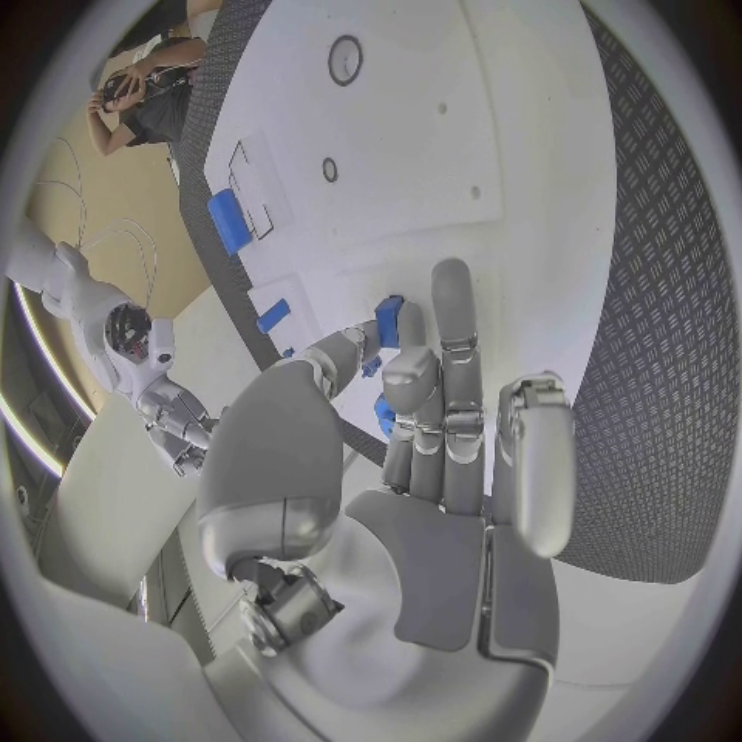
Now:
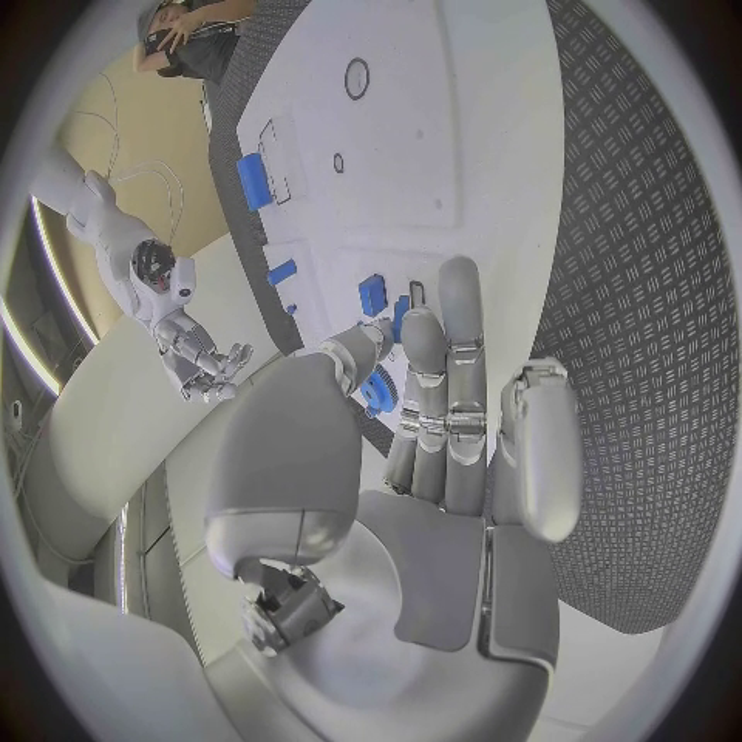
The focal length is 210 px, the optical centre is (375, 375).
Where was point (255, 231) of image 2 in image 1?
[238, 276]
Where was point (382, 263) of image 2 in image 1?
[399, 281]
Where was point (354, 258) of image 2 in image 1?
[361, 282]
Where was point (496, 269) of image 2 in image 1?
[550, 262]
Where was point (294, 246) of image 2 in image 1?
[283, 283]
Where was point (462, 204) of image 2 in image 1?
[504, 189]
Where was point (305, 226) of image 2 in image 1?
[293, 258]
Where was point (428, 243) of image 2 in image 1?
[461, 244]
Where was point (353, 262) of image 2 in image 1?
[359, 286]
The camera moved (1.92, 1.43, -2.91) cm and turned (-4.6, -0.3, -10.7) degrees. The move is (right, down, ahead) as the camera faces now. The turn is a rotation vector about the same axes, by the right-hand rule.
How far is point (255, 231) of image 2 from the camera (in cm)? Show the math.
Same point in image 1: (238, 276)
Lens distortion: too large to triangulate
Depth by eye ≈ 33.5 cm
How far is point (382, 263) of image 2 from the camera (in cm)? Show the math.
Same point in image 1: (399, 281)
Lens distortion: too large to triangulate
Depth by eye ≈ 14.6 cm
